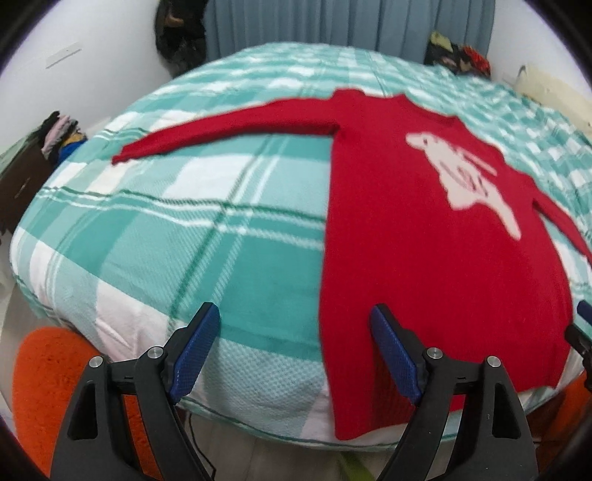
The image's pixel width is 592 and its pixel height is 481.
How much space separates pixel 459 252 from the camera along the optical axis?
13.9 cm

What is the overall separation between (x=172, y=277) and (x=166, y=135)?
26.0 centimetres

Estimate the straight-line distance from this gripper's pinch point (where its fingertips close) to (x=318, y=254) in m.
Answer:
0.034

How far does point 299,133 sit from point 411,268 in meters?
0.201

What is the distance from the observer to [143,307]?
0.383ft

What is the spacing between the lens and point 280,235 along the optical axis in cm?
15.0

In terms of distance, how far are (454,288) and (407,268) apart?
39 mm

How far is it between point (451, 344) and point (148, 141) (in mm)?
417

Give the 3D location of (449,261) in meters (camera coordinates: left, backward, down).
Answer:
(-0.110, -0.134, 0.012)

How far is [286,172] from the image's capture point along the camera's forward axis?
0.194 meters

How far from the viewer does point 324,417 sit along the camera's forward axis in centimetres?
10.6

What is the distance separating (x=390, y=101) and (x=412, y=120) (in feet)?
0.204

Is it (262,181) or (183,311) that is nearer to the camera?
(183,311)

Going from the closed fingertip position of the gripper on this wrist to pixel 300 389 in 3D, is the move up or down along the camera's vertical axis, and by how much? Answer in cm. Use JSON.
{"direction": "down", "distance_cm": 4.3}

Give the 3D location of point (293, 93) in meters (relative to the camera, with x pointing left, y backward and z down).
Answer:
(0.001, -0.346, -0.270)

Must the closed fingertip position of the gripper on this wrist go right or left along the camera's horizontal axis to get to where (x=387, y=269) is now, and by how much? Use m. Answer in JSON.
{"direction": "right", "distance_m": 0.058}

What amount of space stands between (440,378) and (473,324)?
87 mm

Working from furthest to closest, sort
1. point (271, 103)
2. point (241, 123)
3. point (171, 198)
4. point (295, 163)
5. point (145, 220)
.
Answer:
point (271, 103)
point (241, 123)
point (295, 163)
point (171, 198)
point (145, 220)

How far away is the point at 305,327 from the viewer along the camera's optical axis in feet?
0.379

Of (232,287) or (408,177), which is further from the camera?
(408,177)

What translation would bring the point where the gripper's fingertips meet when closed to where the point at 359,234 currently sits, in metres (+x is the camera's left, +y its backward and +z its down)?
(-0.044, -0.016, -0.041)

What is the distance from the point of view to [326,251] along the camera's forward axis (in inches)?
5.55

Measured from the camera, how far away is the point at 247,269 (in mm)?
135

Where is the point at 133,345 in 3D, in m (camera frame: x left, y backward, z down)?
(0.107, -0.115, 0.068)

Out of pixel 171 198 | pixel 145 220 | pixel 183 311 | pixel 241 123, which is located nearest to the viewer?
pixel 183 311

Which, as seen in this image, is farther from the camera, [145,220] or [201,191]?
[201,191]

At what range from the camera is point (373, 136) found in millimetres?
242
